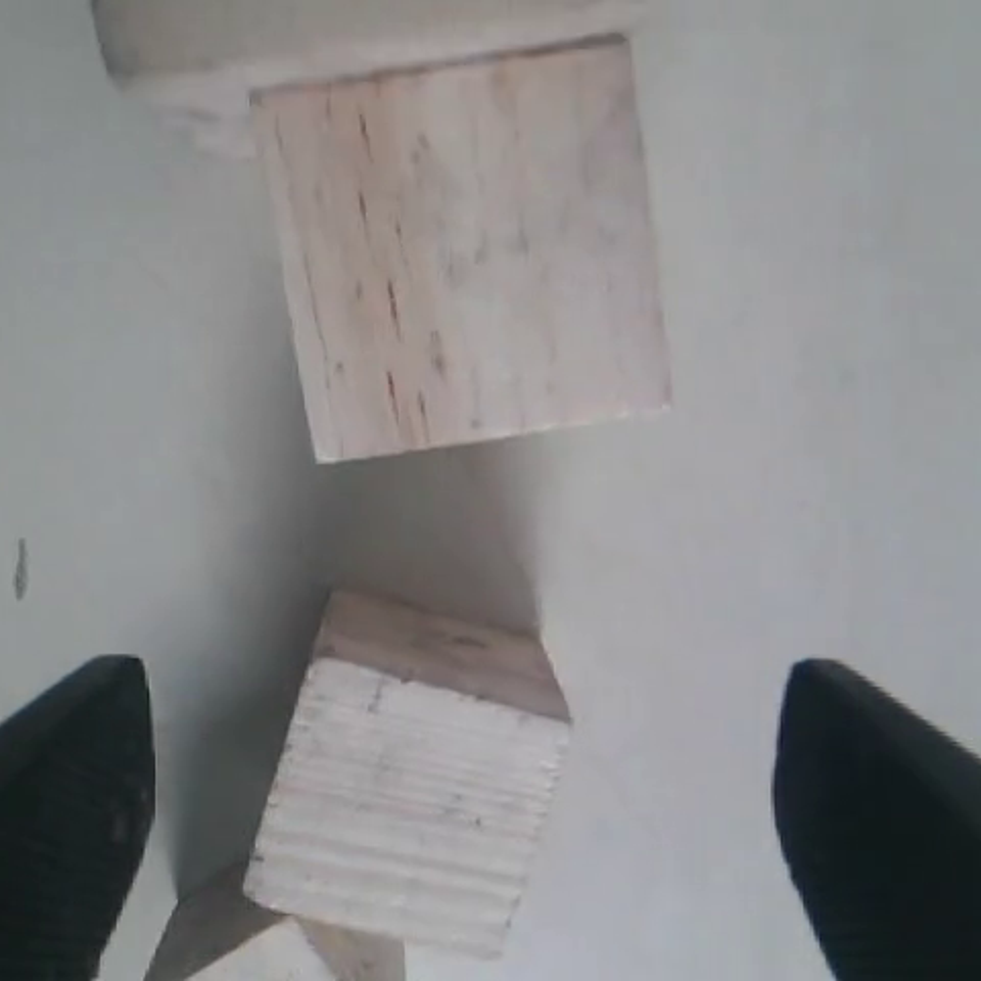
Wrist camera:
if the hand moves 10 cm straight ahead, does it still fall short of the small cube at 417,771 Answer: no
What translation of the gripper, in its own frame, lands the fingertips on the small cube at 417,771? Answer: left: 0.7 cm, down: 4.7 cm, forward: 5.0 cm
